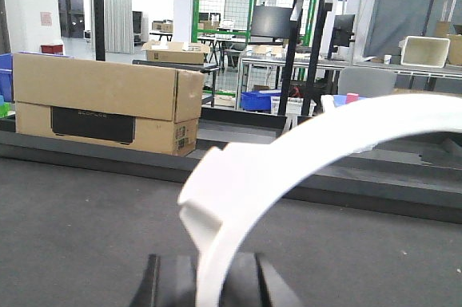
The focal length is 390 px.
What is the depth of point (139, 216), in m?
0.86
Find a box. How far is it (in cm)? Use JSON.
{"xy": [111, 104], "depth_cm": 101.9}
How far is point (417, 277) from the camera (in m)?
0.71
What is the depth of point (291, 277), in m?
0.69
